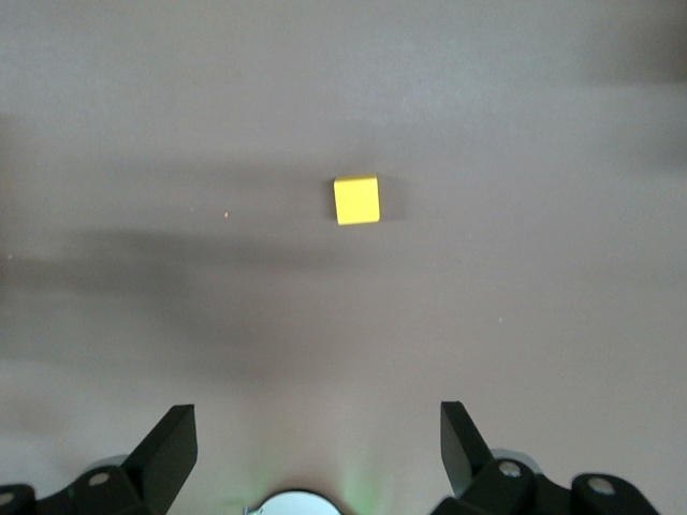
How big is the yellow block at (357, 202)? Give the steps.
Physical span ≈ 5.3 cm
Edge pixels: (355, 178), (359, 224)
Span in the image = √((359 − 355)² + (224 − 178)²) = 46 px
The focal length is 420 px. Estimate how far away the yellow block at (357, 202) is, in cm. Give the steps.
Distance = focal length × physical span / span in the image = 420 × 5.3 / 46 = 48.4 cm
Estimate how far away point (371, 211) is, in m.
0.481
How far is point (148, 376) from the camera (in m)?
0.620
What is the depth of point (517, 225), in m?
0.523
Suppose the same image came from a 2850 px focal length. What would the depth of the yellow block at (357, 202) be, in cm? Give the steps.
Distance = focal length × physical span / span in the image = 2850 × 5.3 / 46 = 328.4 cm
